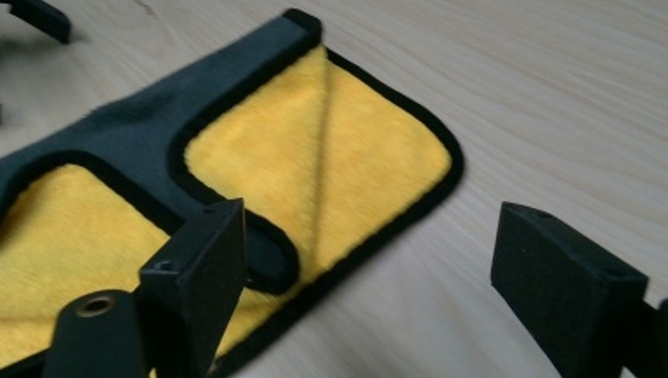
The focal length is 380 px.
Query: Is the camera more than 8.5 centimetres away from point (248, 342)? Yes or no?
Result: Yes
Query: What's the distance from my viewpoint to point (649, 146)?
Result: 19.7 centimetres
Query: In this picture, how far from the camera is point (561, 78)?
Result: 23.2 centimetres
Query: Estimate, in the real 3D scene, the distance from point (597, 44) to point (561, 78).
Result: 4.5 centimetres
